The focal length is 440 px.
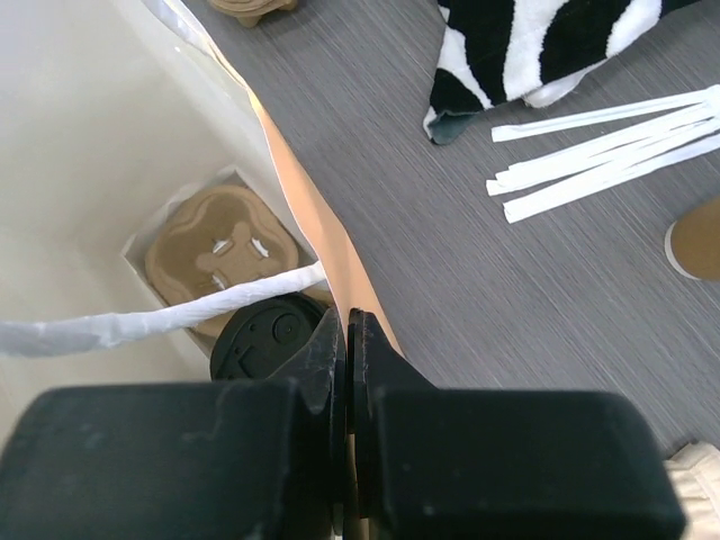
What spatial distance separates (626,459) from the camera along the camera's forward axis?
1.25 inches

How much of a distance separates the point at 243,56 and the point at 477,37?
22.0cm

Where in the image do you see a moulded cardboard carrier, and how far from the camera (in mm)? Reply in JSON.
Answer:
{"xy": [219, 242], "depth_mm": 322}

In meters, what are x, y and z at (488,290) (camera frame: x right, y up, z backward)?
(0.114, -0.019, -0.394)

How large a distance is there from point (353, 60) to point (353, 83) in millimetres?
26

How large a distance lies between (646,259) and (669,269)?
2.4 cm

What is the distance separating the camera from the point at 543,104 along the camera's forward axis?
0.386m

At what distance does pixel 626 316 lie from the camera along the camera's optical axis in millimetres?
395

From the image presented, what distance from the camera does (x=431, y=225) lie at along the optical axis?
0.402m

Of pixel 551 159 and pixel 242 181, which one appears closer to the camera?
pixel 242 181

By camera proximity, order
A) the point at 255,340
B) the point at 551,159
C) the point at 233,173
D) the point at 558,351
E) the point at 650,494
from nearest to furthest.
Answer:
1. the point at 650,494
2. the point at 255,340
3. the point at 233,173
4. the point at 558,351
5. the point at 551,159

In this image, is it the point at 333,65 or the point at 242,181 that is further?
the point at 333,65

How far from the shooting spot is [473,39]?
0.391 metres

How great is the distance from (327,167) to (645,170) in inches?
11.89

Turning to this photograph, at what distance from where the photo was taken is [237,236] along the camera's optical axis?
32.2 centimetres

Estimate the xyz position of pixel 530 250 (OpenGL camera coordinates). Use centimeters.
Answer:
(15.4, 1.8, -40.2)

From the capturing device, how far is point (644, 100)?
0.431 meters

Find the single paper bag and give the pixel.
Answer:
(295, 180)

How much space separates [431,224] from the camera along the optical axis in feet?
1.320
